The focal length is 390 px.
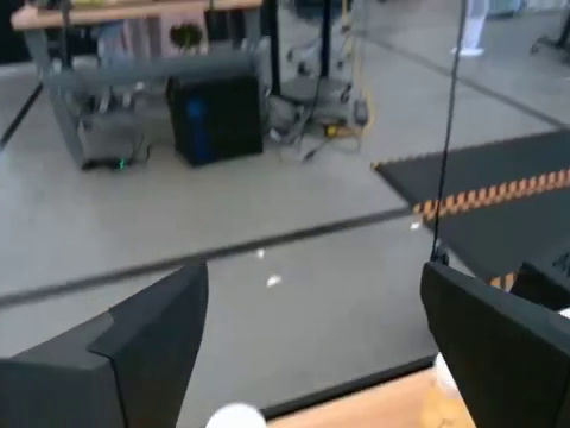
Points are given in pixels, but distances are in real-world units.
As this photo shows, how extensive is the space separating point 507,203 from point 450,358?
199.9cm

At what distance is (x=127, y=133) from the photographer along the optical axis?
2.598m

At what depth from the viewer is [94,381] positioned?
0.053 meters

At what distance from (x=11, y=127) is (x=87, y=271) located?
1.936 metres

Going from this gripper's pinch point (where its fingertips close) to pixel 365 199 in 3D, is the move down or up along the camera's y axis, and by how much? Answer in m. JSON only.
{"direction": "up", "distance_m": 0.094}

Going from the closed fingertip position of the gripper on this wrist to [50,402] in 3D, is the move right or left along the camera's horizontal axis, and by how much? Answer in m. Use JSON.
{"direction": "left", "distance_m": 0.036}

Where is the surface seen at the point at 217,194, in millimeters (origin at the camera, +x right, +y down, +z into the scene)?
(-350, -102, 2001)

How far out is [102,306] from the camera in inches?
56.25

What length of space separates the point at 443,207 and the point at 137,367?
1.912m

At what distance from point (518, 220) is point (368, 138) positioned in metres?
1.024

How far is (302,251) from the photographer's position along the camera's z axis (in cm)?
163.3

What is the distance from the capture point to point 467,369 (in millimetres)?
85

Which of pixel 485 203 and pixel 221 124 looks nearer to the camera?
pixel 485 203

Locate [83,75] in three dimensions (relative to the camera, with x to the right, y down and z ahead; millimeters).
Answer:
(-1083, -744, 2043)

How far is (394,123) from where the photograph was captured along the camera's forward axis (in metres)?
2.607

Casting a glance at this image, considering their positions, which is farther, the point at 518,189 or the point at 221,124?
the point at 221,124

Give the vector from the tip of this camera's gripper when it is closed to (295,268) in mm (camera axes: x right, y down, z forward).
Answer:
(32, 198, 1447)

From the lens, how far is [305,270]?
1548mm

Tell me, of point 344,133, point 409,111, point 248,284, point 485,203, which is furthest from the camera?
point 409,111

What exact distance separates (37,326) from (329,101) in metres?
2.305

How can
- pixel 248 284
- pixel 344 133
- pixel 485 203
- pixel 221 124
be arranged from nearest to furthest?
pixel 248 284
pixel 485 203
pixel 221 124
pixel 344 133

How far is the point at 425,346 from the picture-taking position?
4.102ft

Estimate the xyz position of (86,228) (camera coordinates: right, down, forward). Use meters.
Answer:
(-0.953, 0.071, 1.819)

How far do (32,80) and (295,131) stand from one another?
2.893m

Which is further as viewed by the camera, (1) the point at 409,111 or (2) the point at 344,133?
(1) the point at 409,111

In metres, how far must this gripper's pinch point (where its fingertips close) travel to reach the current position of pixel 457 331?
0.039

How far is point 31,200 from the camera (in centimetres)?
202.5
